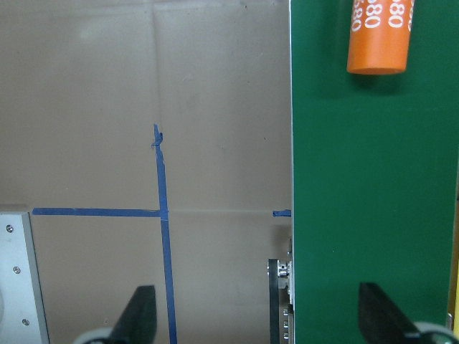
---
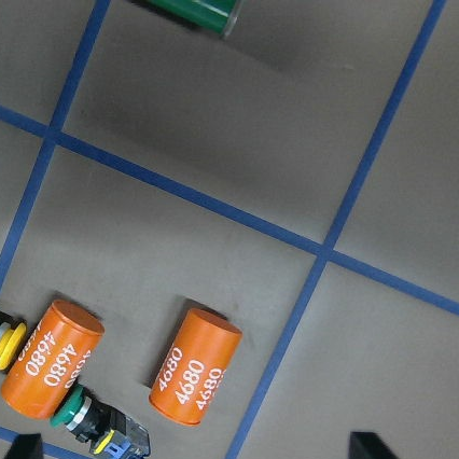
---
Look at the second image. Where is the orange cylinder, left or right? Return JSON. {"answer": "left"}
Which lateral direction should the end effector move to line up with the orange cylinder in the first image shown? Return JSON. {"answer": "right"}
